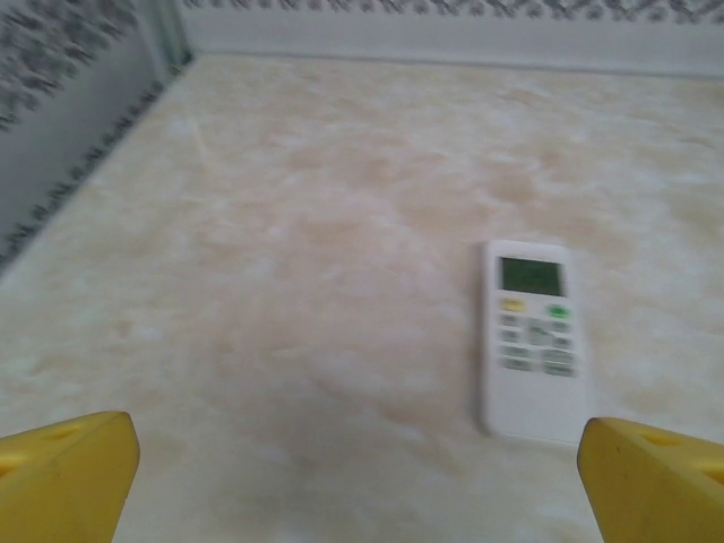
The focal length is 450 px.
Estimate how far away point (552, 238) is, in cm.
31.3
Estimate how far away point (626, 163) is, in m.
0.363
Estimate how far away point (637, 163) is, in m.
0.363
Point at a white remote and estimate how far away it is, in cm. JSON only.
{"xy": [534, 350], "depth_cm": 24.9}
